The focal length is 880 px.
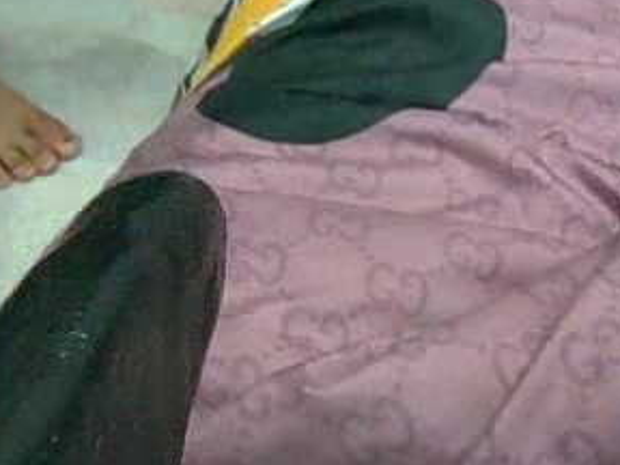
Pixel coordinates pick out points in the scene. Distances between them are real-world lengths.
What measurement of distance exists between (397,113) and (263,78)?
1.97 inches

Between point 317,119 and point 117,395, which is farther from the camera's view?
point 317,119

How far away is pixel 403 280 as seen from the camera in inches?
8.36

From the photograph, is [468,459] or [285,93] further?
[285,93]

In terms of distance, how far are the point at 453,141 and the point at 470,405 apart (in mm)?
100

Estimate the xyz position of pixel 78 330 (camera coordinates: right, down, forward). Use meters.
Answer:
(-0.017, 0.007, 0.069)

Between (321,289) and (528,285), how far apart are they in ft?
0.160

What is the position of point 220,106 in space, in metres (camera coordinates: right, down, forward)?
(-0.028, -0.041, 0.283)

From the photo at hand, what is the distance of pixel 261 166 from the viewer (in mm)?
251

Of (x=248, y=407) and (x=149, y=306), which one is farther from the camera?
(x=248, y=407)

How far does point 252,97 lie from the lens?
280mm

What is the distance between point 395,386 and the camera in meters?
0.179

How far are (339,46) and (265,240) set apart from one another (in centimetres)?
9.3

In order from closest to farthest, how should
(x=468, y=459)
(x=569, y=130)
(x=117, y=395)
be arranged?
(x=117, y=395), (x=468, y=459), (x=569, y=130)

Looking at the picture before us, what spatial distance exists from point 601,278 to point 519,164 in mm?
66

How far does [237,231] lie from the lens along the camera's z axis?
0.226 meters

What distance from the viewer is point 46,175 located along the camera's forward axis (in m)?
0.799

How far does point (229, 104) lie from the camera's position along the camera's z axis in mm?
283

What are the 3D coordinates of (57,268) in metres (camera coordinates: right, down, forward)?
(-0.021, 0.003, 0.078)

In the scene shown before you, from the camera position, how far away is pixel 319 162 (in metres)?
0.252

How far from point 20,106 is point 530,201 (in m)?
0.623

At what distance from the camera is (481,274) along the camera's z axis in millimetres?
215

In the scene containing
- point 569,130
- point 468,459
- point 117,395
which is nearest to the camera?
point 117,395
